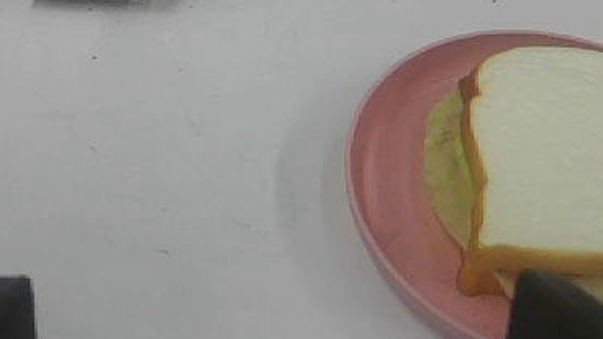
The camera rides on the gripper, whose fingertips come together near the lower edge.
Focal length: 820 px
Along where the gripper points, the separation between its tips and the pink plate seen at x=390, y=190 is 29 cm.
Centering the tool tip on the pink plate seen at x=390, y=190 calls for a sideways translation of 7 cm to the right.
